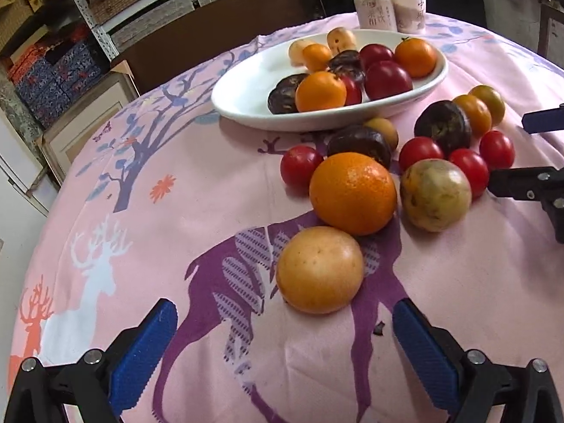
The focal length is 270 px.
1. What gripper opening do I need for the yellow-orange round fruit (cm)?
4.1cm
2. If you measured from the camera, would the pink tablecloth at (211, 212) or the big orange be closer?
the big orange
